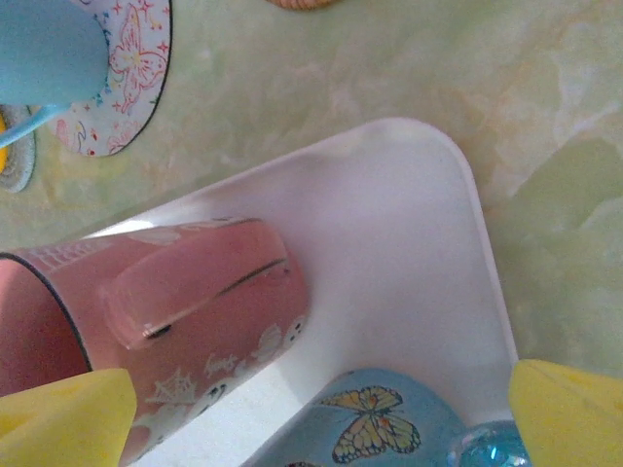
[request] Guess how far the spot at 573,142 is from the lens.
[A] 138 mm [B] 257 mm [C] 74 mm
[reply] A
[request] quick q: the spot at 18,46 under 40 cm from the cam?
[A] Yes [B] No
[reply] A
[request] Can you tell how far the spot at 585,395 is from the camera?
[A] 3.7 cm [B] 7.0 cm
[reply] B
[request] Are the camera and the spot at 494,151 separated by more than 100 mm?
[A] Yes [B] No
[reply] A
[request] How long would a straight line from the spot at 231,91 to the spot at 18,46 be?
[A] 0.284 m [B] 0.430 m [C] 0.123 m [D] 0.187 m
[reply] C
